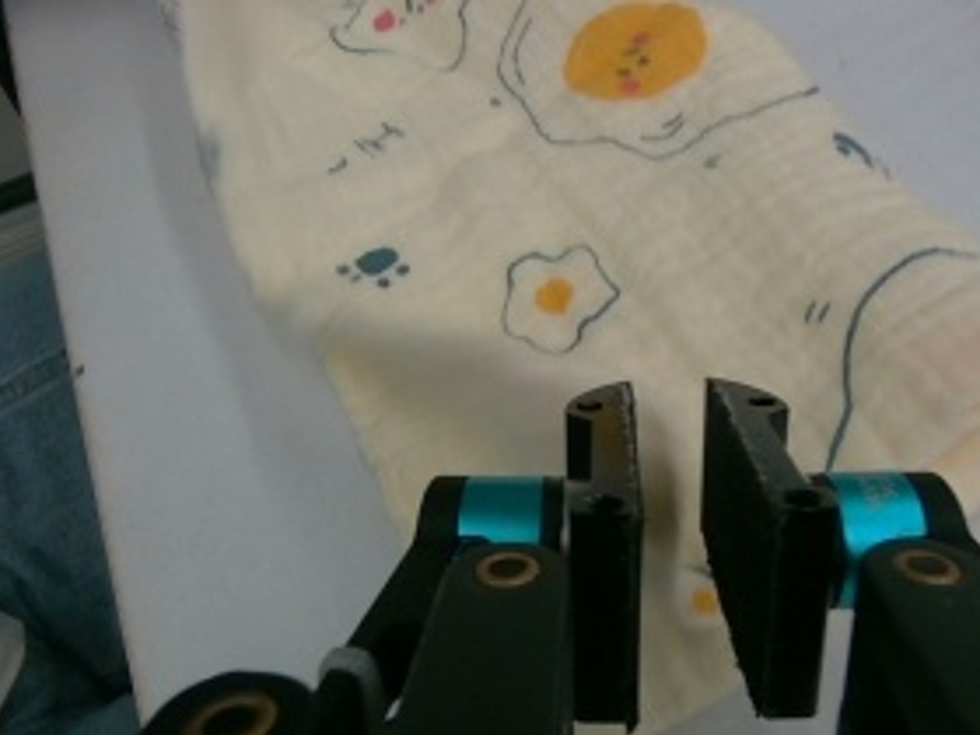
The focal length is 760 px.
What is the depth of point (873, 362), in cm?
14.9
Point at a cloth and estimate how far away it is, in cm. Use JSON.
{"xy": [558, 201], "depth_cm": 19.9}
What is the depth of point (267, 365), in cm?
18.8
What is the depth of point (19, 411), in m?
0.310
